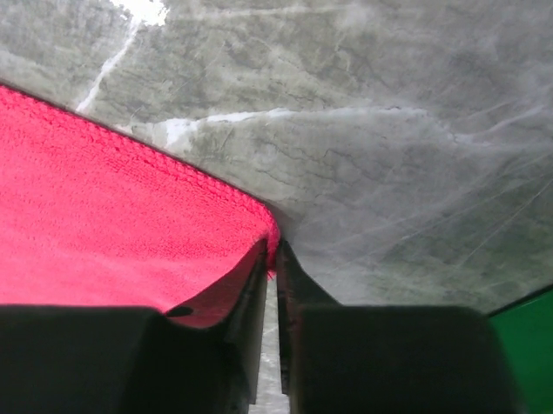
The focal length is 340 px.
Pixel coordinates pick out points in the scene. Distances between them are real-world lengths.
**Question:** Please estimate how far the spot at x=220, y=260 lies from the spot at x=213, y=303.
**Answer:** 7.9 cm

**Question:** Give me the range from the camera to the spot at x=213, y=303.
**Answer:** 8.1 cm

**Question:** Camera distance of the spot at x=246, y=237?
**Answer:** 14.7 cm

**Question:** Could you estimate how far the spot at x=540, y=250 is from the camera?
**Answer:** 13.8 cm

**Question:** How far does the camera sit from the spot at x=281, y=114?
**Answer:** 10.7 cm

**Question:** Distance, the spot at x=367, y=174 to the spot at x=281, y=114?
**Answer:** 3.7 cm

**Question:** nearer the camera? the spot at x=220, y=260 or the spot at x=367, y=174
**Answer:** The spot at x=367, y=174

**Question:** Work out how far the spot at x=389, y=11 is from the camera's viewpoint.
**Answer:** 8.5 cm

